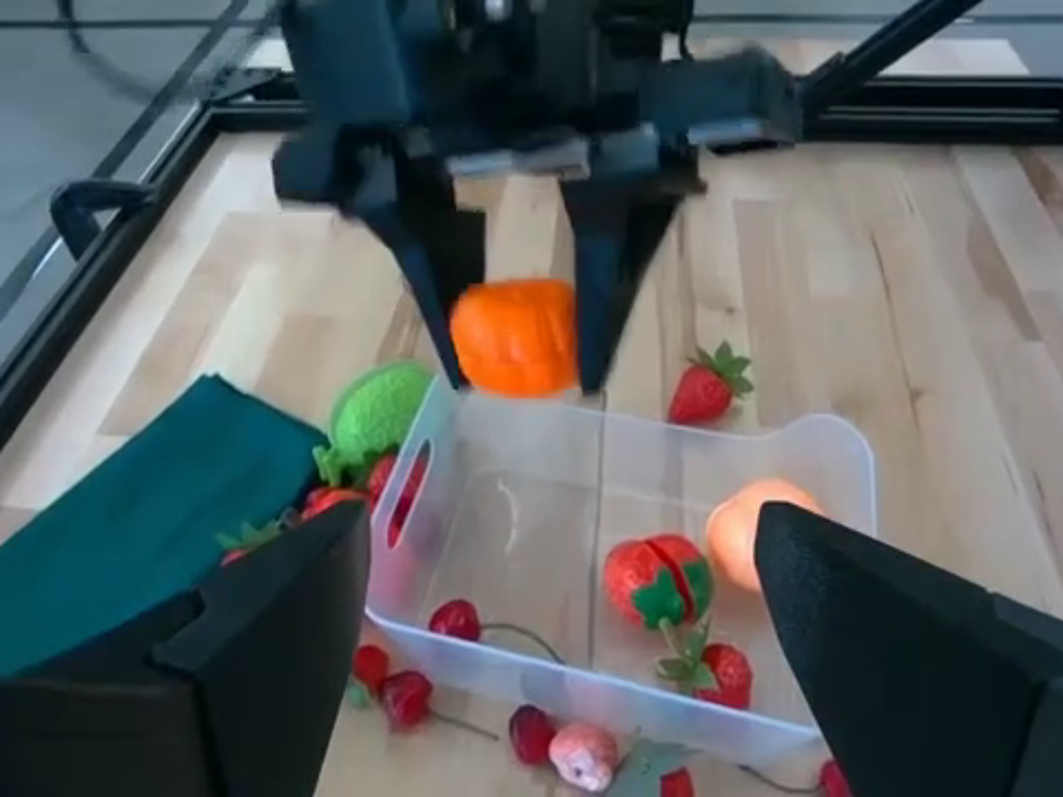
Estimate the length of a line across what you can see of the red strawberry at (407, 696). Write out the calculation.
Real size ≈ 2.4 cm
Edge pixels: (407, 671), (407, 729)
Size in pixels = 729 - 671 = 58 px
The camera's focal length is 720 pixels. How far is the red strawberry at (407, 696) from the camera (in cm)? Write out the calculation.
Depth = focal length × real size / size in pixels = 720 × 2.4 / 58 = 29.8 cm
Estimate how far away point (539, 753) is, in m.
0.298
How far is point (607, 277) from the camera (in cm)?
23.0
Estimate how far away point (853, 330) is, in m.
0.454
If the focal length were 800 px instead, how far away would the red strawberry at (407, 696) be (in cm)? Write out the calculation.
Depth = focal length × real size / size in pixels = 800 × 2.4 / 58 = 33.1 cm
